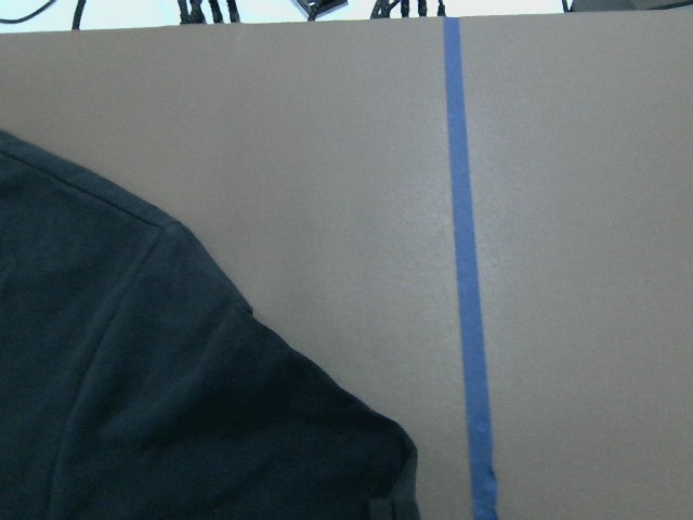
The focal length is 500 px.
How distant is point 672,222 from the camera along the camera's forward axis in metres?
0.245

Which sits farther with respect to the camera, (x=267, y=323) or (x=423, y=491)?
(x=267, y=323)

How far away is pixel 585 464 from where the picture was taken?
19.9cm

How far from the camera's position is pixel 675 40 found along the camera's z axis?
0.994ft

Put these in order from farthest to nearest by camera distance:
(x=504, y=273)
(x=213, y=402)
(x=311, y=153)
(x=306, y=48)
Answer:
1. (x=306, y=48)
2. (x=311, y=153)
3. (x=504, y=273)
4. (x=213, y=402)

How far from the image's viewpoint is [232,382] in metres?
0.222

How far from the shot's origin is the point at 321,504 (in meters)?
0.198

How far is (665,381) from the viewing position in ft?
0.692

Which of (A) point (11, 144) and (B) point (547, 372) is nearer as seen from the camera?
(B) point (547, 372)

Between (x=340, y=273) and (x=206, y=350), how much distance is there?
0.072m

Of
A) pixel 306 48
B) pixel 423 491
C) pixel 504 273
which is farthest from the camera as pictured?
pixel 306 48

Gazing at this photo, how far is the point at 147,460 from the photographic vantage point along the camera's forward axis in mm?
210

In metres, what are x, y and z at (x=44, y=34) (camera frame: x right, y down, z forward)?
(-0.209, -0.155, 0.344)

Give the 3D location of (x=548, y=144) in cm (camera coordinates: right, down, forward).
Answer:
(10.9, -6.2, 27.3)

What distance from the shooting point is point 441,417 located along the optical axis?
0.211 metres

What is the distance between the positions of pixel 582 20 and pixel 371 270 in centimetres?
22.0

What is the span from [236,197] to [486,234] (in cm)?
13.3

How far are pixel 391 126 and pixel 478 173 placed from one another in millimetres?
58

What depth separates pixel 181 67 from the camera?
321 millimetres

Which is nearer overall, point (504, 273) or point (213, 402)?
point (213, 402)

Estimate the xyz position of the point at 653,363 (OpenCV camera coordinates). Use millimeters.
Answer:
(131, 45, 215)

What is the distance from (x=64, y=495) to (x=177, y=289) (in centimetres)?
9.6

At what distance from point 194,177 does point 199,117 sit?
4.4cm
